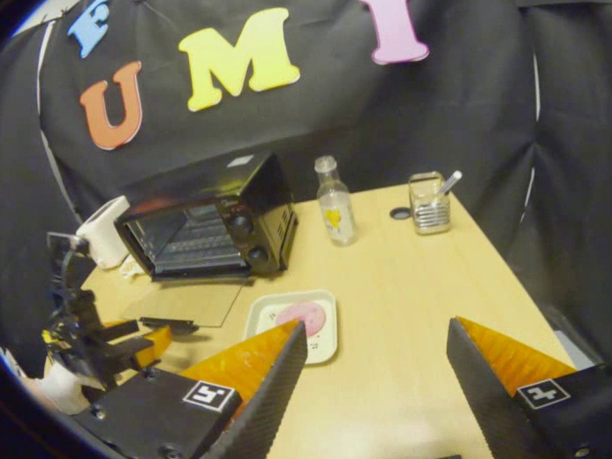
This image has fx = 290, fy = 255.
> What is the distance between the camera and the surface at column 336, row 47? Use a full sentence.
From the lens, the surface at column 336, row 47 is about 63.8 cm away.
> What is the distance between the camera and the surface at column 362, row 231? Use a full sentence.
From the lens, the surface at column 362, row 231 is about 57.9 cm away.
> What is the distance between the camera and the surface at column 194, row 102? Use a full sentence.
From the lens, the surface at column 194, row 102 is about 76.2 cm away.
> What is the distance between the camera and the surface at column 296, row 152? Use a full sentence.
From the lens, the surface at column 296, row 152 is about 82.3 cm away.
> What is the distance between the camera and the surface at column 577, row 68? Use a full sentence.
From the lens, the surface at column 577, row 68 is about 35.0 cm away.
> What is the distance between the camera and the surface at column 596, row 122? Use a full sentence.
From the lens, the surface at column 596, row 122 is about 36.8 cm away.
